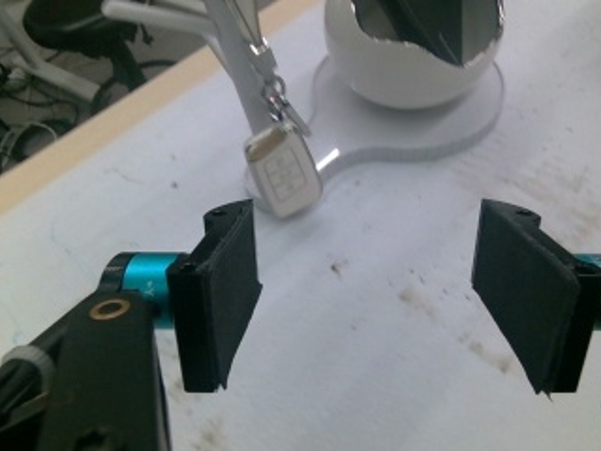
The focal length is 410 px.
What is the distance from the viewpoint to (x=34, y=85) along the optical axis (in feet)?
5.238

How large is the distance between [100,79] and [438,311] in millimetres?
1665

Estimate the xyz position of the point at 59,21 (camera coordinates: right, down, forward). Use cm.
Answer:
(-55.6, -47.2, 98.2)

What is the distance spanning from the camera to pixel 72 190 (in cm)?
35.2

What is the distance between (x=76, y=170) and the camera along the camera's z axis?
0.366 meters

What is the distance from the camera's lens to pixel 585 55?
1.175 feet

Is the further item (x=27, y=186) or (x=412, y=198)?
(x=27, y=186)

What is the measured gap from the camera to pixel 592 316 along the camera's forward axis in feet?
0.232

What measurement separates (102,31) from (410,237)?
1013mm

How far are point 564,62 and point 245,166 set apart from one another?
1.002 feet

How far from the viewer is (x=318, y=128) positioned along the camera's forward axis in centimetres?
33.2

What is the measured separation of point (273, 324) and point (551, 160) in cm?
24.0

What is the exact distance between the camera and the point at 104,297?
76mm

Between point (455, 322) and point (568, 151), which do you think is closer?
point (455, 322)

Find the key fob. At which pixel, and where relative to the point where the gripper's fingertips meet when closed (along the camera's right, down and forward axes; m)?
(284, 179), offset (-0.028, -0.038, 0.163)

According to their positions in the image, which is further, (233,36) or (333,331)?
(333,331)

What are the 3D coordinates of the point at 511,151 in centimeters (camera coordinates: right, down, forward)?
(16.6, -5.8, 30.8)

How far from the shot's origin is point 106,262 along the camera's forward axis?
1.002 ft
